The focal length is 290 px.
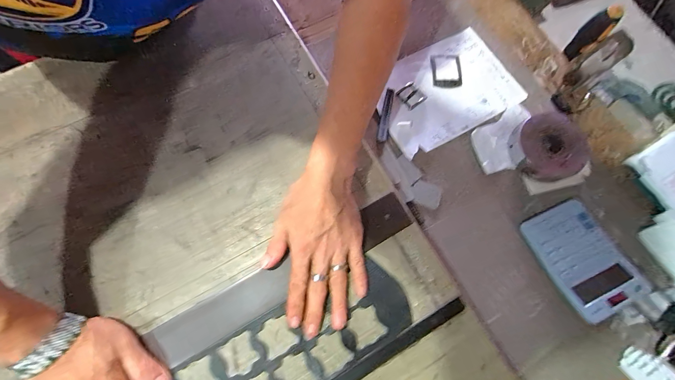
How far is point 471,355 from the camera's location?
1.068 feet

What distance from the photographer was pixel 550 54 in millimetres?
453

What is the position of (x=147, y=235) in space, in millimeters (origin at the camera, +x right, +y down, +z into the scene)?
(-230, 55, 351)

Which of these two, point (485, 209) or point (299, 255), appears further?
point (485, 209)

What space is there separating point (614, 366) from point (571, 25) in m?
0.488

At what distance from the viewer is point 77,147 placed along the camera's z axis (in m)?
0.378

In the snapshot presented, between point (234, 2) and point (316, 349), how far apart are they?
50.2 centimetres

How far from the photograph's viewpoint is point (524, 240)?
1.262ft

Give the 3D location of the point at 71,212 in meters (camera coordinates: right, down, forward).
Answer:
(-0.328, 0.027, 0.358)

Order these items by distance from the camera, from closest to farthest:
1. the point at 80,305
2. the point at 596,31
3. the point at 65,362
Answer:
1. the point at 65,362
2. the point at 80,305
3. the point at 596,31

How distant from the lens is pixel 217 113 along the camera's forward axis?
1.312 feet

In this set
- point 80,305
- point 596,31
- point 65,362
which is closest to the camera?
point 65,362

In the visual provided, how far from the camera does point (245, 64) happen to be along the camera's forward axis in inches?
16.68

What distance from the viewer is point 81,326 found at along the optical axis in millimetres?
295

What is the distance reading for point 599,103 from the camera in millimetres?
433

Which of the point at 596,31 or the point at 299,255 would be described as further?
the point at 596,31

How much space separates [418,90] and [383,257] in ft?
0.821

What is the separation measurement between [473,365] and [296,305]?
209 millimetres

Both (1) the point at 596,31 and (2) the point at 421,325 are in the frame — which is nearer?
(2) the point at 421,325

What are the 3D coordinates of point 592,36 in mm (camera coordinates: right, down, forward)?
(379, -227, 432)

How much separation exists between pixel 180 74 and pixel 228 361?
1.244ft

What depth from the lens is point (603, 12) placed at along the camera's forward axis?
41.6 centimetres

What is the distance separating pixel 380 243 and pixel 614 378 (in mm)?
320
